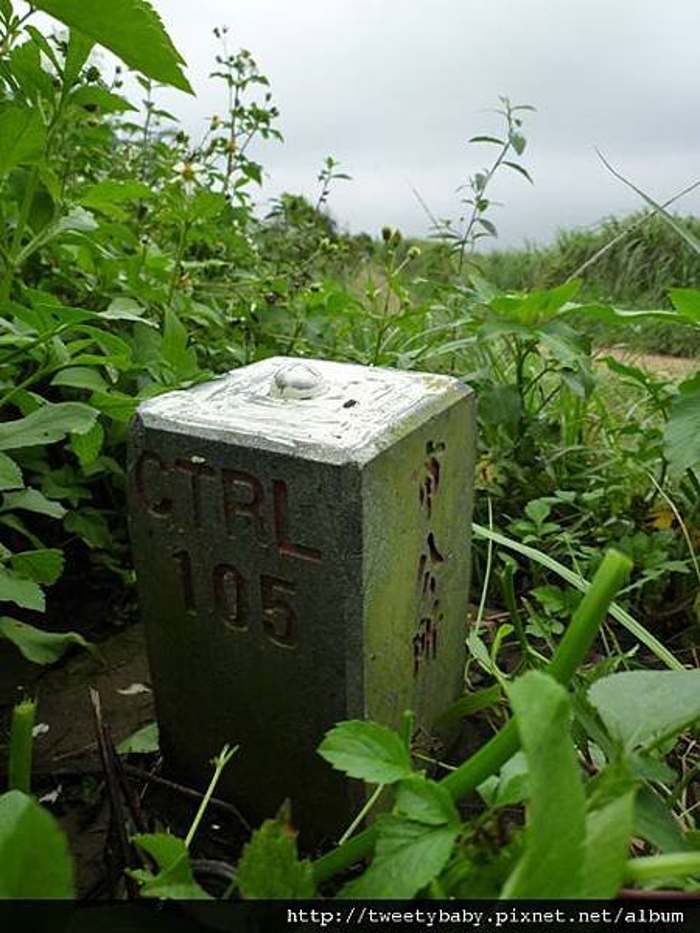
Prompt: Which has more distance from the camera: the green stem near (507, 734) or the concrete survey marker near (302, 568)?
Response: The concrete survey marker is further away.

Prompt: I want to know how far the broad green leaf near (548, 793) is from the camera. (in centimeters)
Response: That's 41.3cm.

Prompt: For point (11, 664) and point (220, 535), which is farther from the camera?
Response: Looks like point (11, 664).

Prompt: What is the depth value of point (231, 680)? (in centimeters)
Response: 77.0cm.

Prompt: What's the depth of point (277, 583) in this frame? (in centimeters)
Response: It's 72.0cm away.

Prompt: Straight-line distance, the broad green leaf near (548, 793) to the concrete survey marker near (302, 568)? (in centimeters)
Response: Roughly 31.0cm in a straight line.

